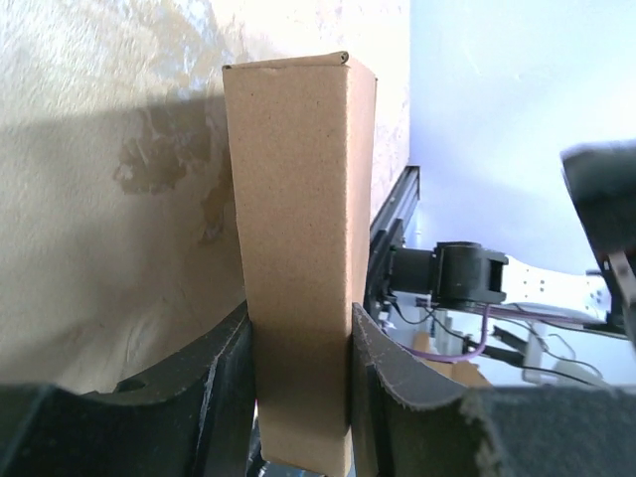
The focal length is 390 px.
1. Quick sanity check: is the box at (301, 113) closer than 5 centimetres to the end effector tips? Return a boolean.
false
